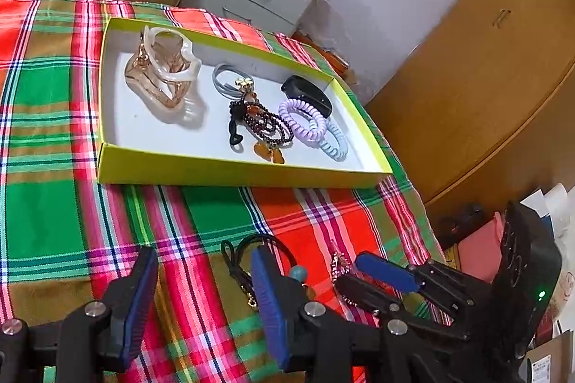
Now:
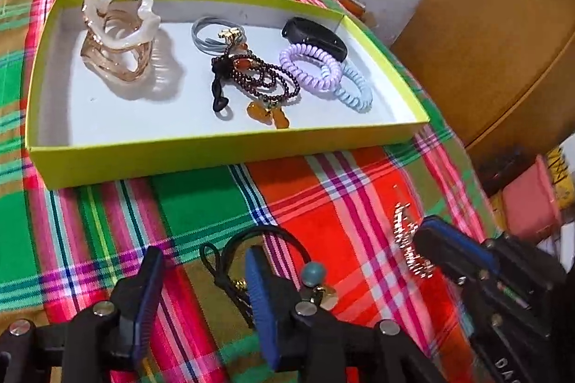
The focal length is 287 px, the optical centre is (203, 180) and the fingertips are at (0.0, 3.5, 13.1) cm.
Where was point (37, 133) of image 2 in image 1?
[101, 134]
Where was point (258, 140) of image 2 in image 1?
[262, 170]
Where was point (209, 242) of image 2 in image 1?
[227, 240]
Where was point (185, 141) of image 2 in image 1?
[213, 161]
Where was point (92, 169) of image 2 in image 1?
[145, 172]
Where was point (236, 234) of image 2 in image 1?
[245, 237]
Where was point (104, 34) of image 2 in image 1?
[158, 66]
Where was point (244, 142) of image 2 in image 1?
[252, 169]
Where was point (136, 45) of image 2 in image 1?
[182, 81]
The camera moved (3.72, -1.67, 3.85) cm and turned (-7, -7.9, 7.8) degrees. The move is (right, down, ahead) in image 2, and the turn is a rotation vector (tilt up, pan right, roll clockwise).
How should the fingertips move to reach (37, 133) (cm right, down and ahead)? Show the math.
Match in image 1: (101, 134)
Lens distortion: too large to triangulate
Depth: about 11.7 cm
Right of the camera: about -7.7 cm
Down from the camera: about -2.2 cm
Offset = (right, down, depth) - fingertips = (-7.7, -2.2, 11.7) - (0.0, 3.5, 13.1) = (-7.7, -5.7, -1.4) cm
Would closing now pinch that exact spot? no
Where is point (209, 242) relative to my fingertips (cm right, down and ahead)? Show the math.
Match in image 1: (227, 240)
Lens distortion: small
Without the rotation = (227, 240) rotated by (7, 7.9, -7.8) degrees = (272, 199)
Parallax in x = 272 - 209 = 63 px
Pixels from centre = 272 - 203 = 69 px
Depth = (focal length * move right - pixels from centre * move ahead) / parallax = (287 * 3.72 - 69 * 3.85) / 63 = (1067.64 - 265.65) / 63 = 801.99 / 63 = 12.7 cm
Right of the camera = (x - centre x) * depth / focal length = (209 - 203) * 12.7 / 287 = 0.3 cm
Down from the camera = (y - centre y) * depth / focal length = (242 - 180) * 12.7 / 287 = 2.7 cm
Offset = (right, down, depth) - fingertips = (0.3, 2.7, 12.7) - (0.0, 3.5, 13.1) = (0.3, -0.8, -0.4) cm
Would closing now pinch that exact spot? yes
